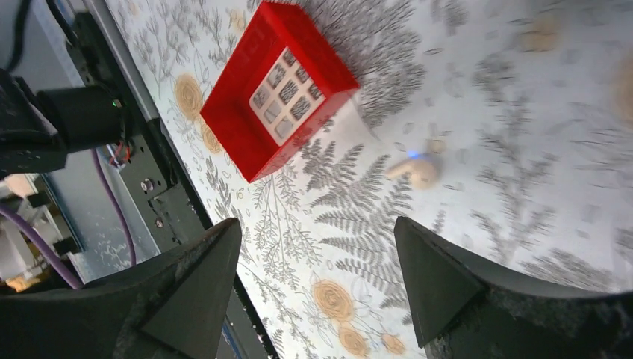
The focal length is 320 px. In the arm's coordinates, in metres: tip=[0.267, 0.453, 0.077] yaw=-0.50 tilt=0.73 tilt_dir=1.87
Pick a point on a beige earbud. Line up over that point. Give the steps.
Beige earbud: at (418, 167)
Spot straight below the gripper: (380, 175)
Gap right in the picture ≈ 0.023 m
Gap up in the picture ≈ 0.009 m
Picture right, in the arm's axes = (cos(yaw), sin(yaw)) = (cos(-0.50), sin(-0.50)) = (0.878, -0.479)
Picture up, in the arm's axes = (-sin(yaw), cos(yaw)) = (0.479, 0.878)
Move = gap right · picture right + gap up · picture up = 0.023 · (0.878, -0.479) + 0.009 · (0.479, 0.878) = (0.025, -0.003) m
Target = tip + move = (0.267, 0.453) + (0.025, -0.003) = (0.292, 0.450) m
Distance to move = √(0.025² + (-0.003)²) = 0.025 m
Lined up already (within 0.02 m)? 0.025 ≥ 0.02, so no
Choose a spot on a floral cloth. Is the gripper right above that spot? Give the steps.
Floral cloth: at (495, 78)
Spot straight below the gripper: (380, 175)
Gap right in the picture ≈ 0.056 m
Gap up in the picture ≈ 0.061 m
Picture right, in the arm's axes = (cos(yaw), sin(yaw)) = (cos(-0.50), sin(-0.50)) = (0.878, -0.479)
Picture up, in the arm's axes = (-sin(yaw), cos(yaw)) = (0.479, 0.878)
Move = gap right · picture right + gap up · picture up = 0.056 · (0.878, -0.479) + 0.061 · (0.479, 0.878) = (0.078, 0.027) m
Target = tip + move = (0.267, 0.453) + (0.078, 0.027) = (0.345, 0.480) m
Distance to move = √(0.078² + 0.027²) = 0.083 m
Lined up (within 0.02 m)? 0.083 ≥ 0.02, so no
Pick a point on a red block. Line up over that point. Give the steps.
Red block: at (262, 117)
Spot straight below the gripper: (380, 175)
Gap right in the picture ≈ -0.096 m
Gap up in the picture ≈ 0.027 m
Picture right, in the arm's axes = (cos(yaw), sin(yaw)) = (cos(-0.50), sin(-0.50)) = (0.878, -0.479)
Picture up, in the arm's axes = (-sin(yaw), cos(yaw)) = (0.479, 0.878)
Move = gap right · picture right + gap up · picture up = -0.096 · (0.878, -0.479) + 0.027 · (0.479, 0.878) = (-0.071, 0.070) m
Target = tip + move = (0.267, 0.453) + (-0.071, 0.070) = (0.196, 0.523) m
Distance to move = √((-0.071)² + 0.070²) = 0.100 m
Lined up already (within 0.02 m)? 0.100 ≥ 0.02, so no
